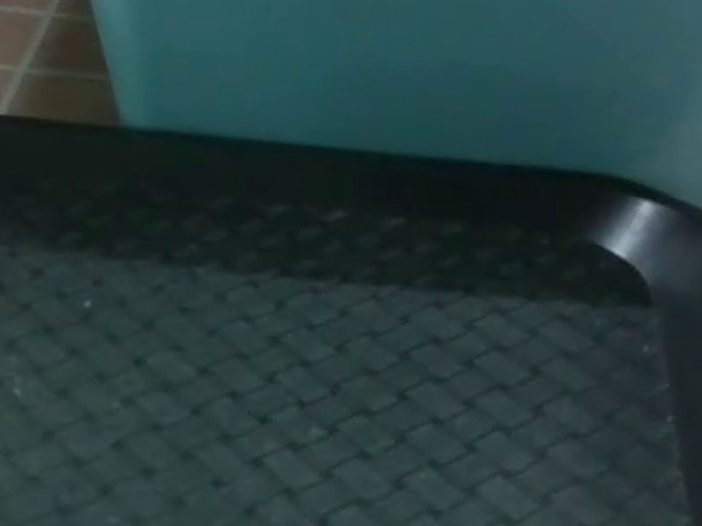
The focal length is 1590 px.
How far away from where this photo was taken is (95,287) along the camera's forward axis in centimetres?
39.0

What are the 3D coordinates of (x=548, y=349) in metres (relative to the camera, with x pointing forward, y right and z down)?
(0.386, 0.047, 0.021)

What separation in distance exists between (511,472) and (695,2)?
0.366 ft

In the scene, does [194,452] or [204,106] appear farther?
[204,106]

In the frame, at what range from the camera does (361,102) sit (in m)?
0.410

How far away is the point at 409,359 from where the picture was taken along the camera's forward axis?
0.378m

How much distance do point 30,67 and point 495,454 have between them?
0.207 metres

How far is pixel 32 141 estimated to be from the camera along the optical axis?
1.386ft

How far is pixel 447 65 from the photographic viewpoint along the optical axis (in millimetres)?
394

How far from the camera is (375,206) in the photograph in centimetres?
42.3

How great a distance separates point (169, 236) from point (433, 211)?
69mm

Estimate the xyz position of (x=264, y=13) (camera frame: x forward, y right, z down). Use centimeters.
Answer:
(38.9, -2.1, -6.0)

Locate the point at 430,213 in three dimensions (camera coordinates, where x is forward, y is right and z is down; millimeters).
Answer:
(421, 20, -13)

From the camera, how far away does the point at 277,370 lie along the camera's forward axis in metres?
0.371

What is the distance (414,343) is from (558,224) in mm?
58

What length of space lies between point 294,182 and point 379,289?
42 millimetres

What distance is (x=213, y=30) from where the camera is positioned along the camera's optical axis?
15.58 inches

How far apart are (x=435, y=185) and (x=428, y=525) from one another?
11.5 cm

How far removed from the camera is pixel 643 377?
0.380 m
